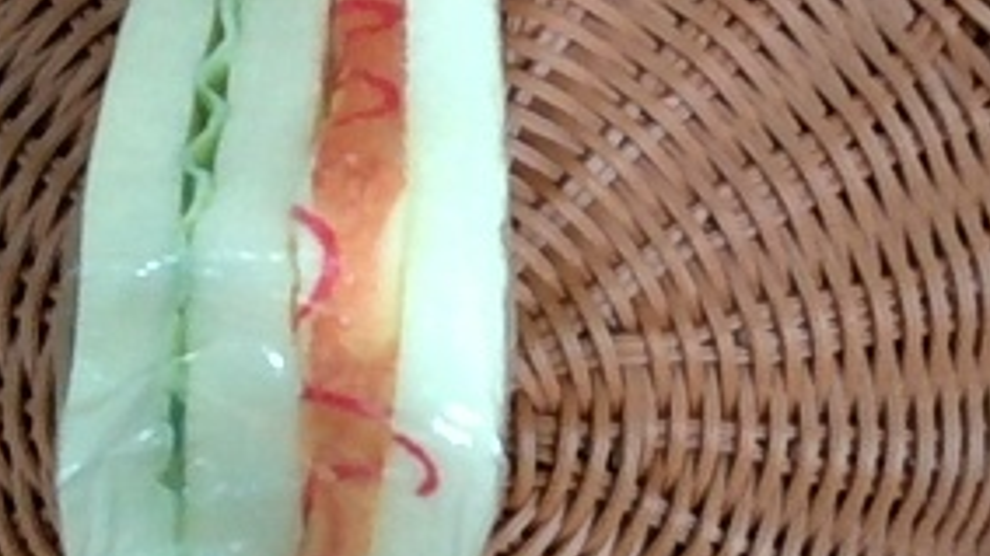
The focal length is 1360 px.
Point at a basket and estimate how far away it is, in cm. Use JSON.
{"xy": [977, 78], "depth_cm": 21.3}
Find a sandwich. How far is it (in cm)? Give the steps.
Position in the image: (285, 393)
Edge pixels: (57, 452), (501, 473)
Span in pixels = sqrt((501 - 57)**2 + (473 - 452)**2) = 444 px
Real span ~ 4.5 cm
Distance = focal length * real span / span in pixels = 1360 * 4.5 / 444 = 13.8 cm
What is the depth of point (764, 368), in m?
0.215
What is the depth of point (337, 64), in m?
0.163
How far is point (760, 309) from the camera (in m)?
0.214
